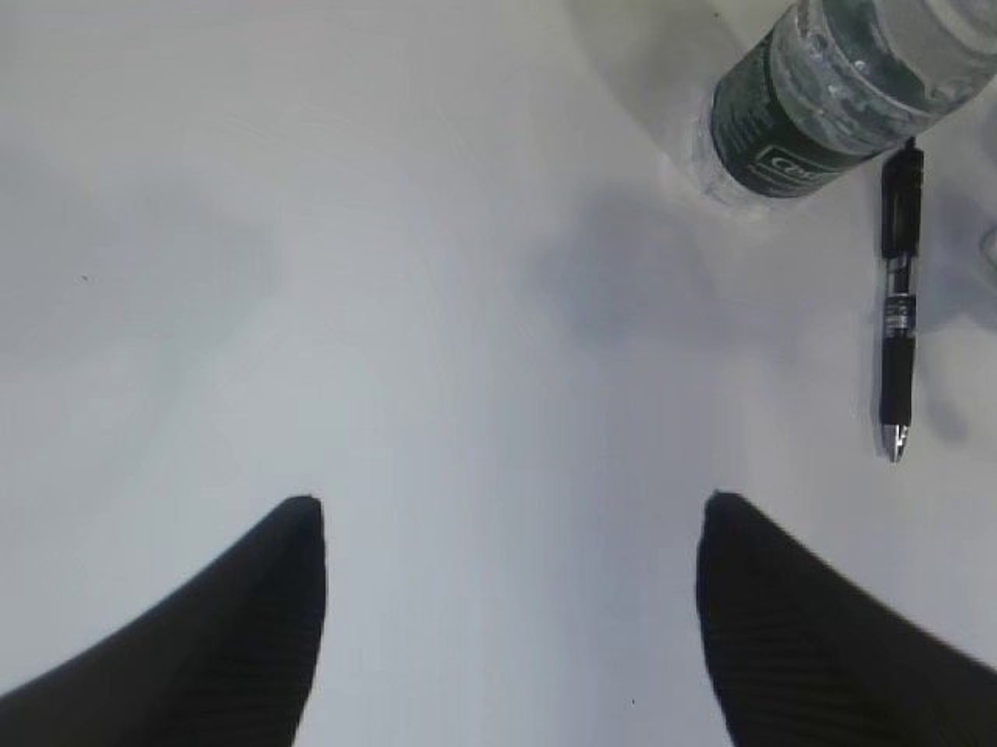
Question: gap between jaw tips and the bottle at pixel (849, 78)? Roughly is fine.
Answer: 191 mm

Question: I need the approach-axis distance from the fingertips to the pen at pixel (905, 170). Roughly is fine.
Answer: 249 mm

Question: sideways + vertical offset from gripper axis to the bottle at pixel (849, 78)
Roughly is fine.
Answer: 103 mm to the right / 65 mm up

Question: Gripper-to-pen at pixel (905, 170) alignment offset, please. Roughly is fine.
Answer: 176 mm to the right / 24 mm up

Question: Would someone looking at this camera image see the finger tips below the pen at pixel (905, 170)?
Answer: yes

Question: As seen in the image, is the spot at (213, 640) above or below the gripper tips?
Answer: below

